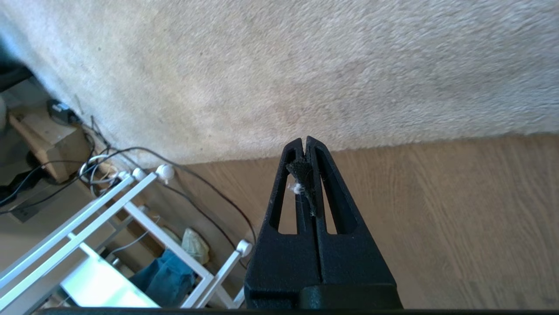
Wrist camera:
The surface at (307,128) has a depth from the camera of 44.0 cm.
From the viewpoint of this photo, the surface at (319,130) is 42.9 cm away.
Measured point to point, the surface at (307,128) and the surface at (319,130) are 2.1 cm apart.
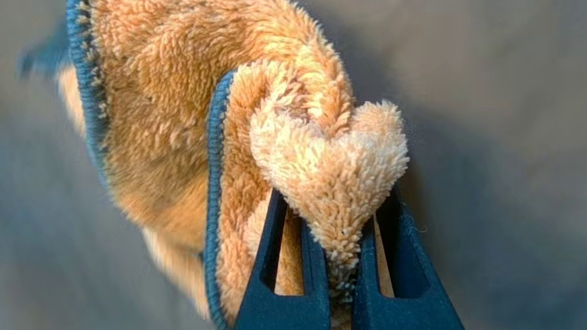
The surface at (69,238) has a depth from the camera of 30.4 cm.
From the viewpoint of this photo, the surface at (434,207) is 15.7 cm away.
Measured point to point, the cloth at (179,96) and the surface at (450,18) are 8.1 cm apart.
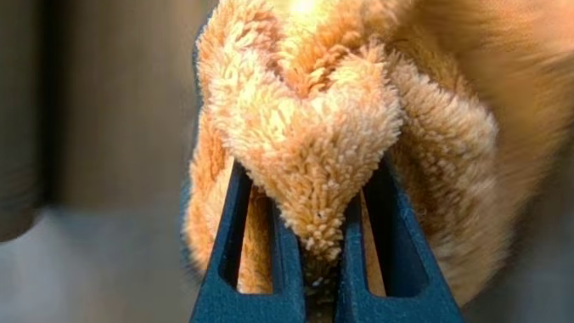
The surface at (90,156) has a depth from the camera of 33.1 cm.
From the viewpoint of this photo, the surface at (565,132) is 14.2 cm away.
Measured point to point, the surface at (90,156) and the surface at (109,131) are 3.4 cm apart.
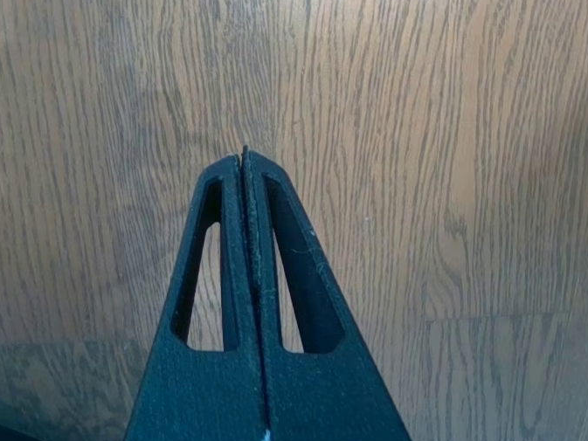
The surface at (110,185) has a depth from the camera of 42.2 cm.
From the viewpoint of this photo, the surface at (417,68) is 41.9 cm away.
Measured point to point, the surface at (345,165) and the surface at (165,51) are 16.0 cm apart.
